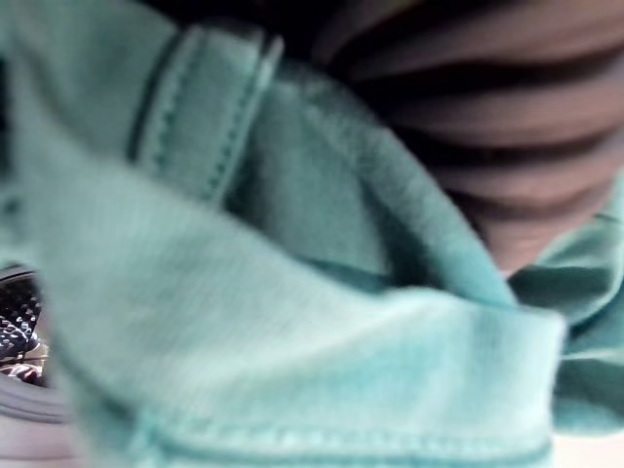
Q: In this picture, how far from the camera is the point at (282,322) in centimeters?
A: ~5.3 cm
Q: Quick one: depth of the point at (561,99) in centimeters?
A: ~5.4 cm
Q: The point at (292,441) — depth in centimeters?
A: ~5.4 cm
Q: How far from the camera would you say the point at (535,197) is in centimeters?
A: ~7.1 cm
Q: Compute the norm of the vector from the point at (561,99) to the point at (67,249). (in centimeters)
A: ~9.4 cm
Q: distance the point at (292,441) and the point at (282,322)
(in centimeters)
A: ~2.2 cm
